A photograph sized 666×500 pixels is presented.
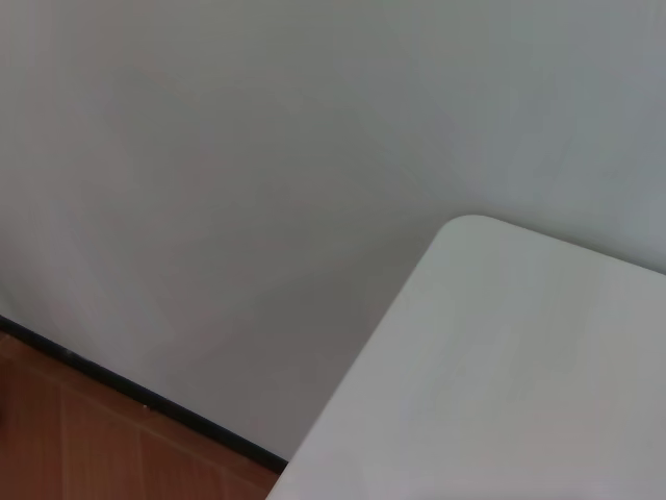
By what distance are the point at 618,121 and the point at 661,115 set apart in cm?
2.3

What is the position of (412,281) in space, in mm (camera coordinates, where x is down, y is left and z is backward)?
(19, -58, -422)

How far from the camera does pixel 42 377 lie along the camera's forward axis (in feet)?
4.17

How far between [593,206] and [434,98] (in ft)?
0.42

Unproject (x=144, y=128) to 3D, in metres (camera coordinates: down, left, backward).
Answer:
(-0.115, 0.168, -0.588)

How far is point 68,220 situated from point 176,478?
0.54 m

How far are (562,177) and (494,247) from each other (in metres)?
0.06

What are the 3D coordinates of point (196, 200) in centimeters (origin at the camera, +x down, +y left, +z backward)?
(-5.2, 13.0, -63.5)

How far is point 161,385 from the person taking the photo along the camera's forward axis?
44.34 inches

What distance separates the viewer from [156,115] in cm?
56.6

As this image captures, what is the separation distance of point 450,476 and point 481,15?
0.26 m

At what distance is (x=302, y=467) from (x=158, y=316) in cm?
60.2

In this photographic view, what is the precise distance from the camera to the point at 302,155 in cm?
51.6

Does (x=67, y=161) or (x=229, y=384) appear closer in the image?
(x=67, y=161)

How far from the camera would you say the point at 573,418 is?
349mm

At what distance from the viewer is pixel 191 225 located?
0.67 metres

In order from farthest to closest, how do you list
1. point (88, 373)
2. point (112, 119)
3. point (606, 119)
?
1. point (88, 373)
2. point (112, 119)
3. point (606, 119)

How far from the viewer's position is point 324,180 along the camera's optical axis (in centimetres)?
52.6

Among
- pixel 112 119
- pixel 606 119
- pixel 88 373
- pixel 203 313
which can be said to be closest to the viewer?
pixel 606 119

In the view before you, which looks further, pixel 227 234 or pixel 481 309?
pixel 227 234

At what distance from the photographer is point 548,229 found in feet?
1.50

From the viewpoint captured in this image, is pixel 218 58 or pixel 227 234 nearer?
pixel 218 58

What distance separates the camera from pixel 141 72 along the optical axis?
1.755ft
